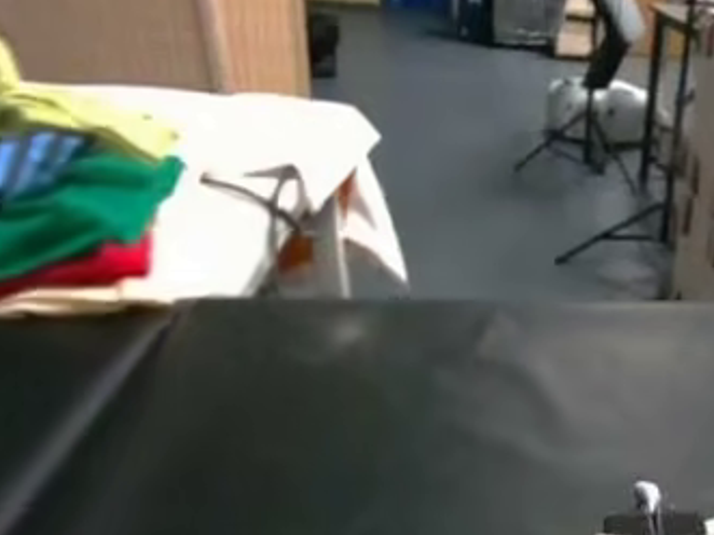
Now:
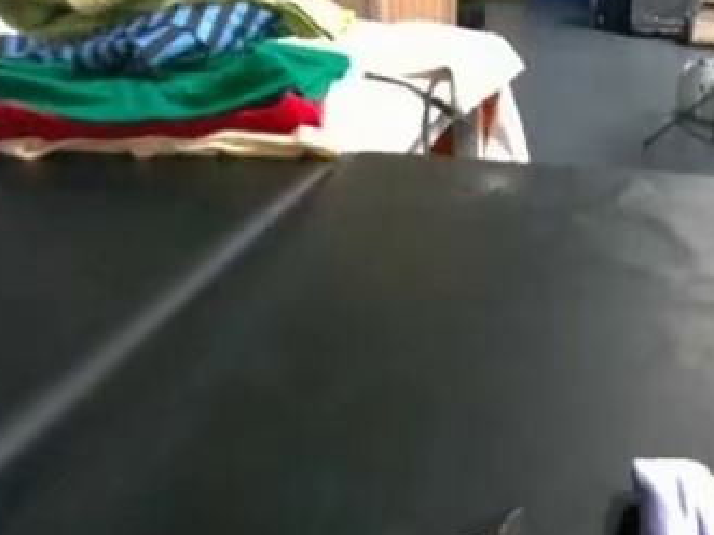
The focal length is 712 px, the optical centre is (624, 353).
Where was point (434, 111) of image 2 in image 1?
[280, 224]
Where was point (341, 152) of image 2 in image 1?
[176, 299]
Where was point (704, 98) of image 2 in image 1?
[572, 119]
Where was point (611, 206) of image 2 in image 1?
[472, 354]
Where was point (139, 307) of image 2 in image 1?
out of view
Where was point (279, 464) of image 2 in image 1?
out of view
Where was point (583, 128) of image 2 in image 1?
[450, 152]
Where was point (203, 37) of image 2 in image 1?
out of view
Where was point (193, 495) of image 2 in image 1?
out of view
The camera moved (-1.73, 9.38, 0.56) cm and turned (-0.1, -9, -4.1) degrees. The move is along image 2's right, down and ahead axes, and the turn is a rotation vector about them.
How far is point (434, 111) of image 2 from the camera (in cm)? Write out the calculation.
In image 1: (280, 224)
Lens distortion: small
Without the rotation = (280, 224) rotated by (0.1, 9, 4.1) degrees = (418, 211)
Parallax in y = 211 - 111 = 100 px
Pixels from centre = 211 - 353 = -142 px
Depth = (focal length * move down - pixels from centre * move ahead) / parallax = (712 * 9.38 - (-142) * 0.56) / 100 = (6678.56 - (-79.52)) / 100 = 6758.08 / 100 = 67.6 cm
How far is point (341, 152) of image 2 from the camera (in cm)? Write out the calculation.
In image 1: (176, 299)
Lens distortion: small
Without the rotation = (176, 299) rotated by (0.1, 9, 4.1) degrees = (324, 276)
Parallax in y = 276 - 152 = 124 px
Pixels from centre = 276 - 353 = -77 px
Depth = (focal length * move down - pixels from centre * move ahead) / parallax = (712 * 9.38 - (-77) * 0.56) / 124 = (6678.56 - (-43.12)) / 124 = 6721.68 / 124 = 54.2 cm
